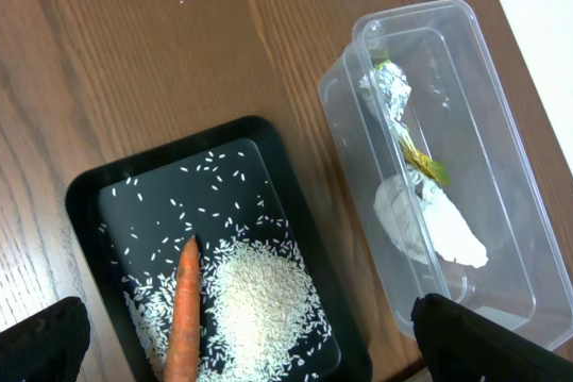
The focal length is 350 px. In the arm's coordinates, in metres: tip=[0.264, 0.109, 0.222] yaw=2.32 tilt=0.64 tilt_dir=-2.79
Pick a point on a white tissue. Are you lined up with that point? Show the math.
White tissue: pixel (457, 246)
Spot straight below the gripper: (176, 258)
Error right in the picture ≈ 0.280 m
Error up in the picture ≈ 0.013 m
Picture right, in the arm's axes = (cos(yaw), sin(yaw)) = (cos(2.32), sin(2.32)) = (-0.681, 0.732)
Picture up, in the arm's axes = (-sin(yaw), cos(yaw)) = (-0.732, -0.681)
Move = error right × picture right + error up × picture up = 0.280 × (-0.681, 0.732) + 0.013 × (-0.732, -0.681) = (-0.200, 0.196) m
New position = tip + move = (0.264, 0.109) + (-0.200, 0.196) = (0.064, 0.305) m
Distance to move = √((-0.200)² + 0.196²) = 0.280 m
Lined up (within 0.02 m)? 0.280 ≥ 0.02, so no
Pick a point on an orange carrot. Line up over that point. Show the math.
Orange carrot: pixel (184, 344)
Spot straight below the gripper: (176, 258)
Error right in the picture ≈ 0.008 m
Error up in the picture ≈ -0.071 m
Picture right, in the arm's axes = (cos(yaw), sin(yaw)) = (cos(2.32), sin(2.32)) = (-0.681, 0.732)
Picture up, in the arm's axes = (-sin(yaw), cos(yaw)) = (-0.732, -0.681)
Move = error right × picture right + error up × picture up = 0.008 × (-0.681, 0.732) + (-0.071) × (-0.732, -0.681) = (0.047, 0.054) m
New position = tip + move = (0.264, 0.109) + (0.047, 0.054) = (0.311, 0.163) m
Distance to move = √(0.047² + 0.054²) = 0.072 m
Already lined up (within 0.02 m)? 0.072 ≥ 0.02, so no
